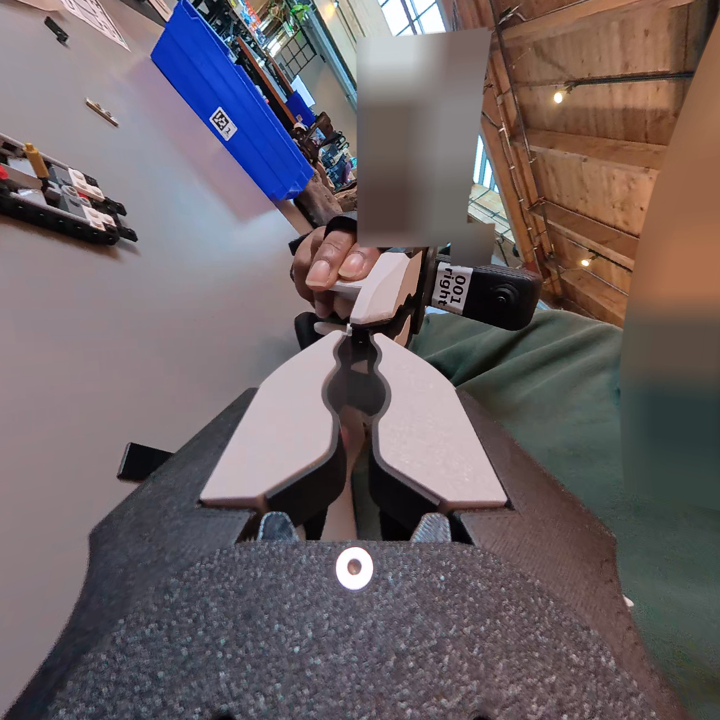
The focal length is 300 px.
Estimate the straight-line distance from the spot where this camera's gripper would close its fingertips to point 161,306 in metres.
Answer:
0.155

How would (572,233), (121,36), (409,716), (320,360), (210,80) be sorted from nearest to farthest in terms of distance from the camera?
(409,716) < (320,360) < (121,36) < (210,80) < (572,233)

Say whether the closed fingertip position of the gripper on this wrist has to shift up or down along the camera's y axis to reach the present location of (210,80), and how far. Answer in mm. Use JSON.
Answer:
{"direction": "up", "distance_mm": 457}

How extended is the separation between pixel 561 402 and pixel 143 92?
1.957ft

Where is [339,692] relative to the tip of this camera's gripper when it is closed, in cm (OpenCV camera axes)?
(-0.1, 5.1, -10.6)

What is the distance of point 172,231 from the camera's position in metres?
0.270

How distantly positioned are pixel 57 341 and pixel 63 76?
0.919ft

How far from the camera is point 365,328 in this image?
14.3cm

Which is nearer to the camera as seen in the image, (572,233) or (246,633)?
(246,633)

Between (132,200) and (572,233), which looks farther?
(572,233)

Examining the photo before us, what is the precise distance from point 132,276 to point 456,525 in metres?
0.239

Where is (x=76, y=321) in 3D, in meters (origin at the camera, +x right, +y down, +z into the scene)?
(-0.146, -0.020, 0.156)

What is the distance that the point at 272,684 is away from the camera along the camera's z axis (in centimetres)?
3.8

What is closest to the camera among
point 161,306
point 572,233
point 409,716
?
point 409,716

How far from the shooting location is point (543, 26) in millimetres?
3093

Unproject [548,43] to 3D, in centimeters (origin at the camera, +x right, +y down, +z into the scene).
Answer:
(209.0, -350.9, 335.1)

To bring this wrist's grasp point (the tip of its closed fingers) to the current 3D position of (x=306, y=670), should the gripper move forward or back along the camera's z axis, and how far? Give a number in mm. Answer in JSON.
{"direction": "back", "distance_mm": 104}

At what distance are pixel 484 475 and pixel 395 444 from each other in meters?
0.021

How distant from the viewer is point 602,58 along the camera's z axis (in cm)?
296.9

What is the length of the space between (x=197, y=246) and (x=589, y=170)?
5.069 meters

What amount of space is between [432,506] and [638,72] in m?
4.573

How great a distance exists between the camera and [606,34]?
2799mm

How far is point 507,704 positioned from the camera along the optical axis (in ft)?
0.121

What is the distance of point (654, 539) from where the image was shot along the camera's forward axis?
0.185 m

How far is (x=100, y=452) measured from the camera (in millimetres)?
134

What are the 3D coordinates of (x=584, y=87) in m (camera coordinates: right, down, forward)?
(2.445, -2.963, 3.285)
